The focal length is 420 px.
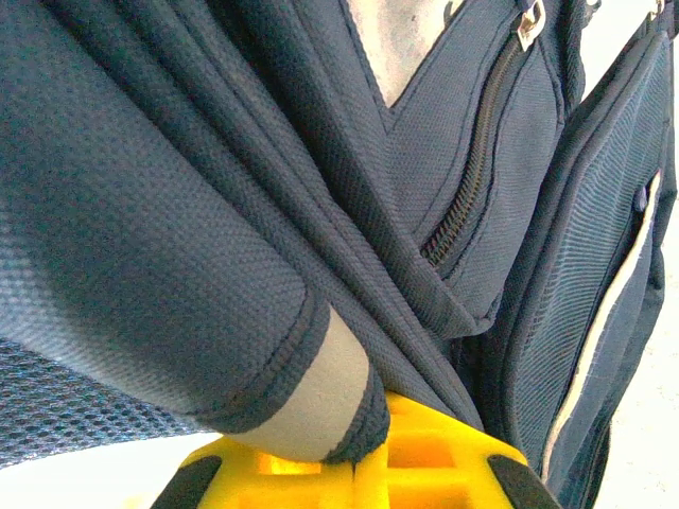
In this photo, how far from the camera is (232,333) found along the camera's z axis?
55mm

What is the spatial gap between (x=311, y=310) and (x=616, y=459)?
0.694 meters

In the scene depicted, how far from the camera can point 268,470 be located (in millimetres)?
60

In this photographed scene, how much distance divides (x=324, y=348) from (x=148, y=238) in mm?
29

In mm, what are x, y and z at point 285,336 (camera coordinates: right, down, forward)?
(-8, 12, 59)

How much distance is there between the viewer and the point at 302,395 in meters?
0.058

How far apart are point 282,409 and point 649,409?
711 millimetres

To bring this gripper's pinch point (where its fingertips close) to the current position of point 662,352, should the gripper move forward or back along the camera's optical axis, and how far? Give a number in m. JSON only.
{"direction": "forward", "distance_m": 0.512}

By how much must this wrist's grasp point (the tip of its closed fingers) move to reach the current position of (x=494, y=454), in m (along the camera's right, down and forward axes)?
(0.021, -0.005, -0.031)

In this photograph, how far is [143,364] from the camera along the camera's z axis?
0.053 m

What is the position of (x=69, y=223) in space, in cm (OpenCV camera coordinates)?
(-3.1, -0.4, 4.6)

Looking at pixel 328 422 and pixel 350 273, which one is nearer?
pixel 328 422

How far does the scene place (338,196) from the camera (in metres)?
0.100

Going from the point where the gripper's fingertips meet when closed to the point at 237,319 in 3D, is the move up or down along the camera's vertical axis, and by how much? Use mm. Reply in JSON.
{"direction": "up", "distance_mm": 26}

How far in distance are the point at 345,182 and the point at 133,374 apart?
6.2 cm

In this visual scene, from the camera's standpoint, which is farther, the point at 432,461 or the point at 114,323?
the point at 432,461

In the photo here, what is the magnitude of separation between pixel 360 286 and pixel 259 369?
0.038 m

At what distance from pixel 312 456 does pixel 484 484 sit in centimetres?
2.4

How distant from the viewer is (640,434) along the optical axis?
1.880 feet

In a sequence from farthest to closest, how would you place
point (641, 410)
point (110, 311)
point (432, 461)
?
point (641, 410), point (432, 461), point (110, 311)

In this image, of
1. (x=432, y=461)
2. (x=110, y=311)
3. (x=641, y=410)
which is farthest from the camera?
(x=641, y=410)

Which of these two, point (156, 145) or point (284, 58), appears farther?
point (284, 58)

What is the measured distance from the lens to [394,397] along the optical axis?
0.274ft

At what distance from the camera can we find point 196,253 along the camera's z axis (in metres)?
0.053

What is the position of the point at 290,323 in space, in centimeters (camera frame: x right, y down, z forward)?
(-0.8, 1.0, 6.0)

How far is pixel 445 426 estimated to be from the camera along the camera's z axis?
0.232ft

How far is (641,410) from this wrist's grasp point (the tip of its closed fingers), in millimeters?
673
